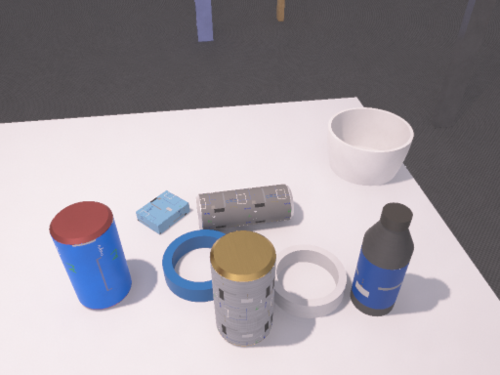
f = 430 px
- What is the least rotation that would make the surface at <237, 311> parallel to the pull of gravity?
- 0 deg.
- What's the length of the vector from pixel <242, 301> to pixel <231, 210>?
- 18.4 centimeters.
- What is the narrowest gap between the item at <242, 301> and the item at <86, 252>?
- 11.5 centimeters.
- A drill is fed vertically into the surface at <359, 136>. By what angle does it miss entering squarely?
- 79 deg.
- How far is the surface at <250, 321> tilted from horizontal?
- 90 deg.
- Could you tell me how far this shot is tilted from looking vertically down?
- 50 deg.
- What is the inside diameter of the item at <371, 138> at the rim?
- 12.5 centimeters.
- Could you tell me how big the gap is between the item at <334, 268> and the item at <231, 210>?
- 5.5 centimeters.
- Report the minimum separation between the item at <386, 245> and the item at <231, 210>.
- 12.5 centimeters.
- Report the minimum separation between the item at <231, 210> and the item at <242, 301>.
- 10.7 centimeters.
